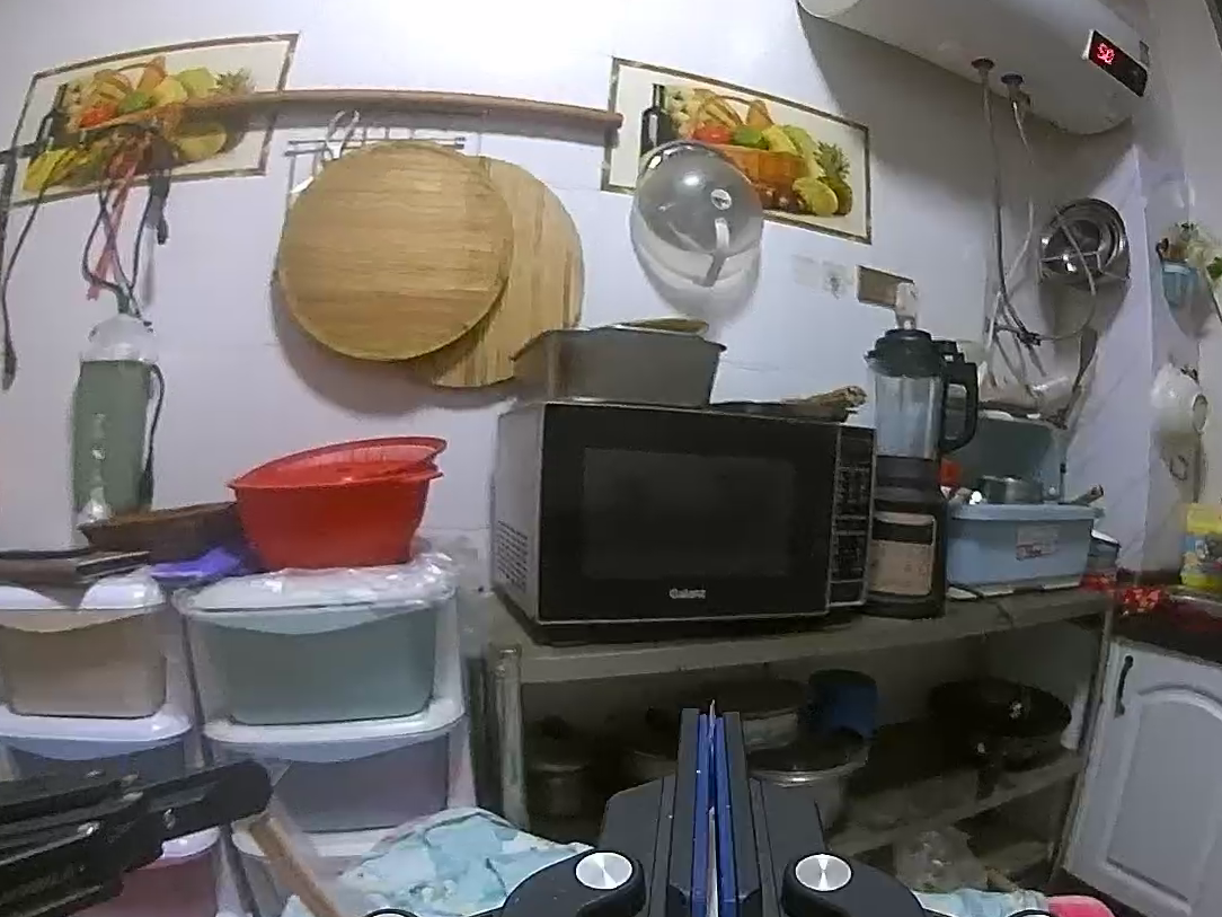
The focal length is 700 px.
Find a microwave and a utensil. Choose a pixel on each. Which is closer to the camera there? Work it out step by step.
Microwave: at (630, 521), depth: about 80.3 cm
Utensil: at (398, 246), depth: about 91.4 cm
Depths: 80.3 < 91.4
Closer: microwave
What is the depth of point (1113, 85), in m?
1.143
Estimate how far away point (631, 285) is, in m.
1.130
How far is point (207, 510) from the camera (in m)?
0.709
